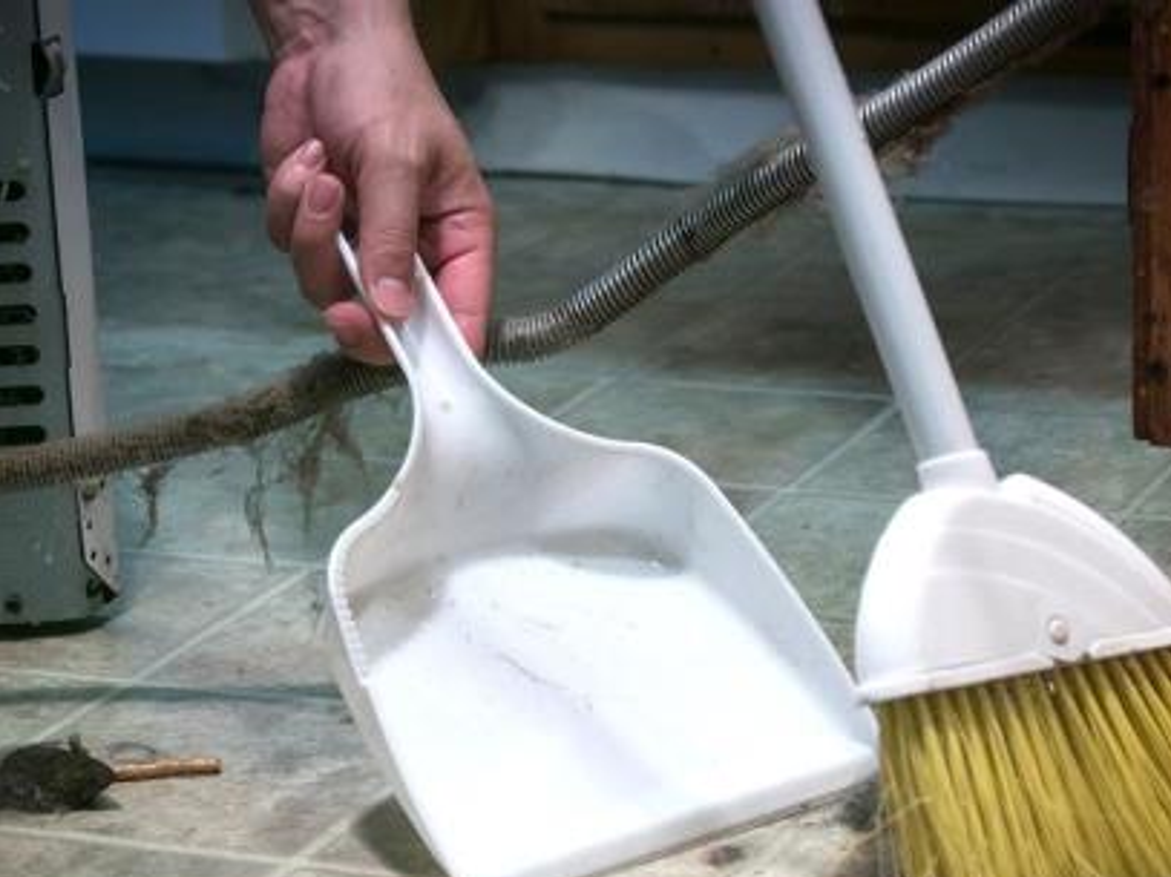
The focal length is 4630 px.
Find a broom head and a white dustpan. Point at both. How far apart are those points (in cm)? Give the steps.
Broom head: at (1077, 743), depth: about 180.3 cm
White dustpan: at (571, 642), depth: about 200.3 cm
Gap in the image plane: about 20.1 cm
Depth gap = 200.3 - 180.3 = 20.0 cm
Total distance = sqrt(gap in the image plane^2 + depth gap^2) = sqrt(20.1^2 + 20.0^2) = 28.4 cm
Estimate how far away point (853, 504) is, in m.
2.399
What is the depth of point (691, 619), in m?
2.015
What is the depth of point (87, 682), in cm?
220.9
